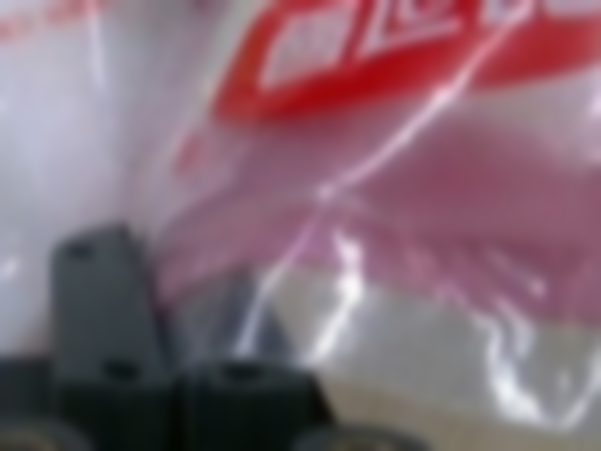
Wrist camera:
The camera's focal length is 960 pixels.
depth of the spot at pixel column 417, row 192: 4 inches.
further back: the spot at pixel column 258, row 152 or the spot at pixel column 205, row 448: The spot at pixel column 258, row 152.
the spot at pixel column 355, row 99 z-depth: 4 inches.
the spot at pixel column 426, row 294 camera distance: 4 inches.
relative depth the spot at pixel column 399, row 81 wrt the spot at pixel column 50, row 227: -1 inch.
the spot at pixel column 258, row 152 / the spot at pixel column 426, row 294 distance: 1 inch.
